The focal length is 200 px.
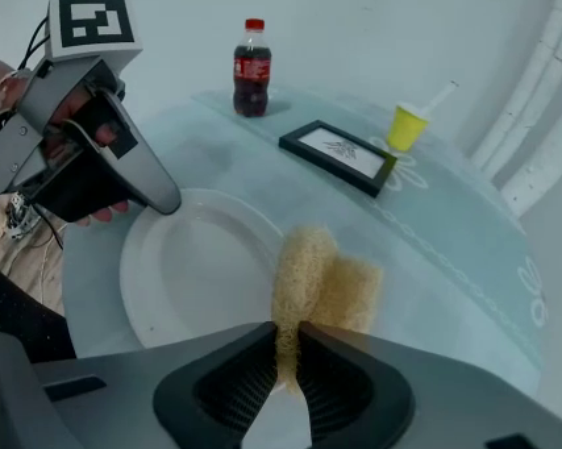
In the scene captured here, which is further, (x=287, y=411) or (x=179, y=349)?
(x=287, y=411)

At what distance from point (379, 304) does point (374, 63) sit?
2.547 ft

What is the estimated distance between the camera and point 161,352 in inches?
2.62

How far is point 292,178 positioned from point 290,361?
19.2cm

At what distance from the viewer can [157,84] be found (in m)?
0.463

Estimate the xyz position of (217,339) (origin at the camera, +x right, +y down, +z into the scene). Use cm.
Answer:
(-2.9, 5.2, 8.2)

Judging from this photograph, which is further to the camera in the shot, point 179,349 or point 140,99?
point 140,99

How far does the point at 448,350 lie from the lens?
0.407 ft

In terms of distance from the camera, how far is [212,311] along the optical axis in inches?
5.07

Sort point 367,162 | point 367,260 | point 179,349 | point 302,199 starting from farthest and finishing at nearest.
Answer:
point 367,162 → point 302,199 → point 367,260 → point 179,349

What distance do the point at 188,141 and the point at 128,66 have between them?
454mm

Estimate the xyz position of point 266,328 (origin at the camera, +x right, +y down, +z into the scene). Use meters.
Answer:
(-0.008, 0.054, 0.096)

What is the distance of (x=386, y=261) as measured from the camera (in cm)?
17.7

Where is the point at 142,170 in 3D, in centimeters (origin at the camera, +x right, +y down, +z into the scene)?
(-10.3, -4.0, 12.9)

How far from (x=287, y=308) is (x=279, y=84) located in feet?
1.958

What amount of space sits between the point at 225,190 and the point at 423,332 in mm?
235

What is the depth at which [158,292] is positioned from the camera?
0.128 m

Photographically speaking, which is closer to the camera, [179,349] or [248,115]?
[179,349]

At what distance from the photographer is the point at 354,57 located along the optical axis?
545mm

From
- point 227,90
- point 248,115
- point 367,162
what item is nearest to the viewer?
point 367,162

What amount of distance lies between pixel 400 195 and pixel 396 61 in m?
0.630

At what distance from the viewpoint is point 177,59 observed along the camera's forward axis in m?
0.446

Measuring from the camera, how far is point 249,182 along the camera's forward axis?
22.2 centimetres
